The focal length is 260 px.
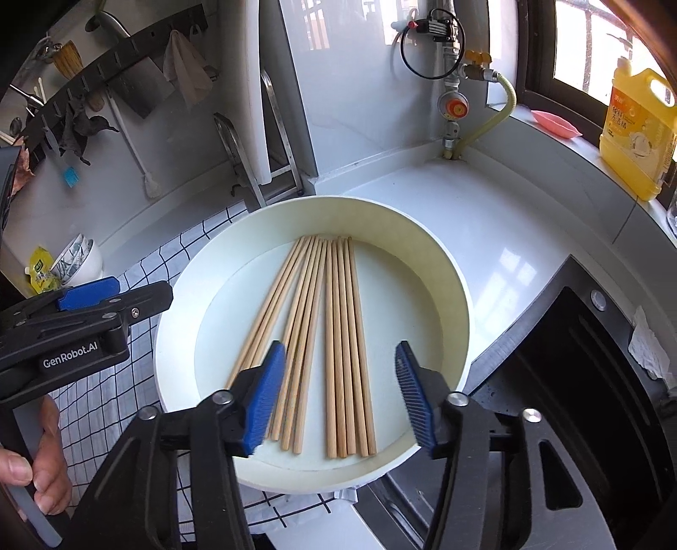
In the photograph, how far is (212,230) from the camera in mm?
377

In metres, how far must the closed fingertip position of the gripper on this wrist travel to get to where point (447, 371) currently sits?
0.112

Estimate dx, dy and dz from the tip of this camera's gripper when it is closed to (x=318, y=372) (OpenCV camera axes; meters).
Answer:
(-0.020, 0.039, 0.096)

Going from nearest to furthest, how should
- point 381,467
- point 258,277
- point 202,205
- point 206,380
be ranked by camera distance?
point 381,467 → point 206,380 → point 258,277 → point 202,205

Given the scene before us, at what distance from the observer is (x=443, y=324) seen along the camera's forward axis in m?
0.232

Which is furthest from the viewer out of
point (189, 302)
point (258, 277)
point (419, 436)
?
point (258, 277)

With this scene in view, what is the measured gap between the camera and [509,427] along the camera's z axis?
0.064 m

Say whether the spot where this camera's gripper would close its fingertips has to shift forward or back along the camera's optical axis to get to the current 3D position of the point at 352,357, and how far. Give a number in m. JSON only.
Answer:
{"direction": "forward", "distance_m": 0.097}

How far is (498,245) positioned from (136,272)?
59.1cm

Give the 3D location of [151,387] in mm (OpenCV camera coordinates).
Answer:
(-246, 130, 256)

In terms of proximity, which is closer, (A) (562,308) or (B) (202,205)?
(A) (562,308)

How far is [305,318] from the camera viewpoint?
0.255 meters

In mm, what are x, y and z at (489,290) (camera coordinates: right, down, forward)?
(180, 2, 278)

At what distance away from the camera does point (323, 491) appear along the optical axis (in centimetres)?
12.1

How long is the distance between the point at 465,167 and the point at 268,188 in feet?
1.237

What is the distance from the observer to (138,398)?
0.247 metres

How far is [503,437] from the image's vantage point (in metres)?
0.061

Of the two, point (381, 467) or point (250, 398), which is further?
point (381, 467)

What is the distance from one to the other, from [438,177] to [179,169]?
1.775 ft

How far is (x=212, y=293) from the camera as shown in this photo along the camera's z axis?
29.0 centimetres

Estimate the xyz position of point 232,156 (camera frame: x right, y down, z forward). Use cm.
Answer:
(-24.1, -29.8, 49.8)

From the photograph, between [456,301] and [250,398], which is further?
[456,301]

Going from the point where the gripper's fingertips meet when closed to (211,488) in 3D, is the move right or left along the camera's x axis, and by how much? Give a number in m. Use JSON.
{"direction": "left", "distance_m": 0.030}

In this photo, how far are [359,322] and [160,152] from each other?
53.8 centimetres

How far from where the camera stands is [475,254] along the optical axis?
311mm

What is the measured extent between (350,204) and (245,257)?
0.146 m

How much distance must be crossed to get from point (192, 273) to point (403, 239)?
23.5cm
